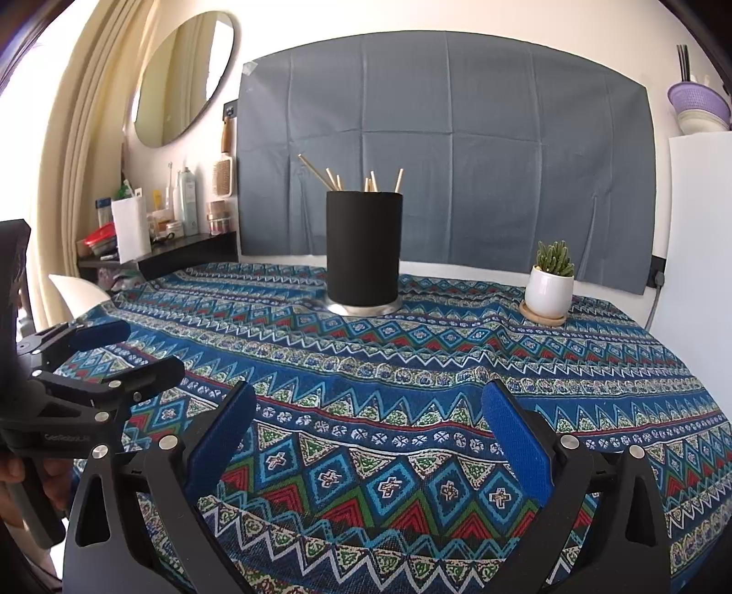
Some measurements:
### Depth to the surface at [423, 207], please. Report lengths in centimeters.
The depth is 58.7 centimeters.

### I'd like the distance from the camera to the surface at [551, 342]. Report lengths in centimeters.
Approximately 29.7 centimeters.

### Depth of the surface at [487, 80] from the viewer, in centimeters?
I'd estimate 43.7 centimeters.

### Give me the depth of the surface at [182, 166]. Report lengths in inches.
The depth is 27.7 inches.

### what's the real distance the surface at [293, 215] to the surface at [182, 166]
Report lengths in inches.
I get 19.0 inches.

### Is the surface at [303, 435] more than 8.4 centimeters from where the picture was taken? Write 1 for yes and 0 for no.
1

